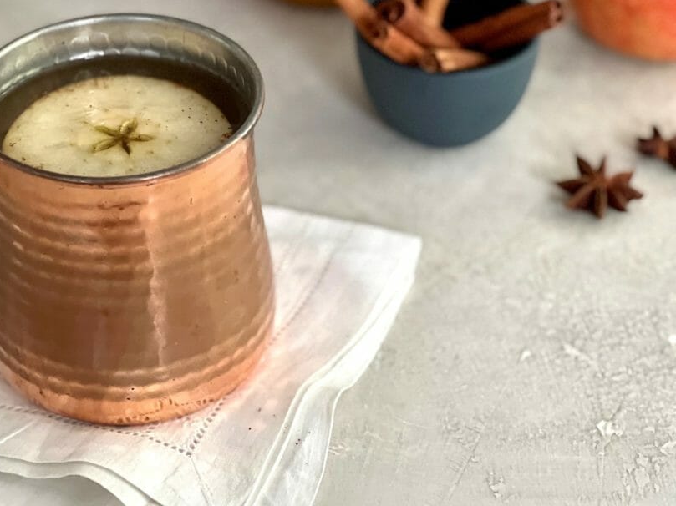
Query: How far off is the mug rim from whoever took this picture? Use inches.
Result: 15.7
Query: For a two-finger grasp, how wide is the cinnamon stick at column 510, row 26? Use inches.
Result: 0.5
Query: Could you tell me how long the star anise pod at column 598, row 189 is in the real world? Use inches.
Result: 1.2
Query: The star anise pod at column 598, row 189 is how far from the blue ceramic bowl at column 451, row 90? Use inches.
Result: 2.5
